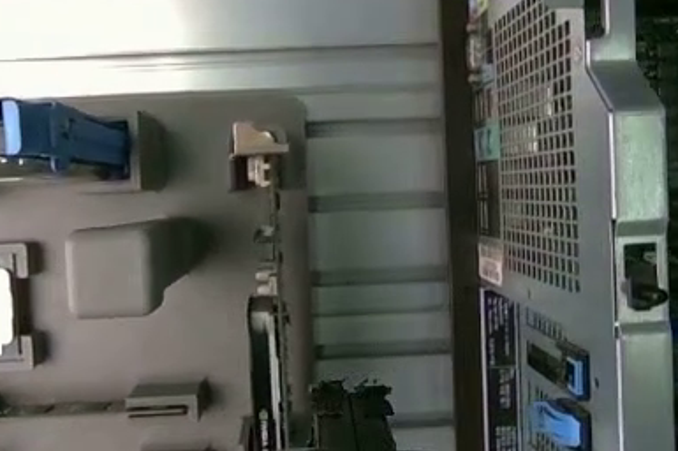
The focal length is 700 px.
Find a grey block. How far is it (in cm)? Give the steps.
Pixel: (122, 270)
Edges: (132, 224), (137, 316)
Span in pixels = sqrt((137 - 132)**2 + (316 - 224)**2) = 92 px
True span ~ 3.0 cm
Distance from the camera = focal length * true span / span in pixels = 700 * 3.0 / 92 = 22.8 cm
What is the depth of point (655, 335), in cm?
20.5
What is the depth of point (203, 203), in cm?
36.6
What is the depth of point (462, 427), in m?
0.36
